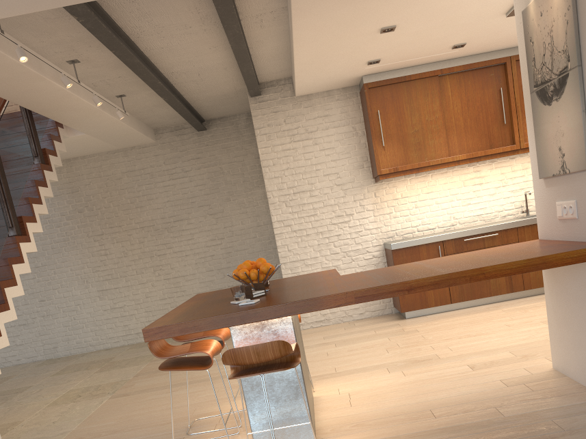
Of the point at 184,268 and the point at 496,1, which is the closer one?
the point at 496,1

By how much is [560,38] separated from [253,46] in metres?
3.35

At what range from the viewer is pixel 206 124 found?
9164mm

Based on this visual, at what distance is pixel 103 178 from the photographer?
9.17 m

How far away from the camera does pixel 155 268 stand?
30.0ft

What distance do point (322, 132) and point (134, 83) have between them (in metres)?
2.23

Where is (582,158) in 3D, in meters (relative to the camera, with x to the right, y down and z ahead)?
(1.56, -0.32, 3.29)

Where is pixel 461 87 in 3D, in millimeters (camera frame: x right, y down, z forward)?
(1921, -1470, 7177)

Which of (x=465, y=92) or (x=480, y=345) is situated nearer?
(x=480, y=345)

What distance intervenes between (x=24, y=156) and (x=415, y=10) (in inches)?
160

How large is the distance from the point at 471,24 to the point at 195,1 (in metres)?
2.59

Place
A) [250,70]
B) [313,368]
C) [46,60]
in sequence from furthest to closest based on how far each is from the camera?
[250,70] > [313,368] > [46,60]

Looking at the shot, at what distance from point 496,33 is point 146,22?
11.3 ft

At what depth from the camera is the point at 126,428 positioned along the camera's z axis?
450 centimetres

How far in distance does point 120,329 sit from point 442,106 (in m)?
5.64

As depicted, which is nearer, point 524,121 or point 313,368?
point 313,368

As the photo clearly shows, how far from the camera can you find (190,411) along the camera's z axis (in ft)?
15.3

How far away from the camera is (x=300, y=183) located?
7574 mm

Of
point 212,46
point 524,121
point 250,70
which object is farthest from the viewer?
point 524,121

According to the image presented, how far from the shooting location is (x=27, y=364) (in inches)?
354

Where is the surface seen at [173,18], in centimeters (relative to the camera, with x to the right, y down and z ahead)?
(-93, -153, 511)

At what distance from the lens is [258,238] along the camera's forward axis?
913 cm

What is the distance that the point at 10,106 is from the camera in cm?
643
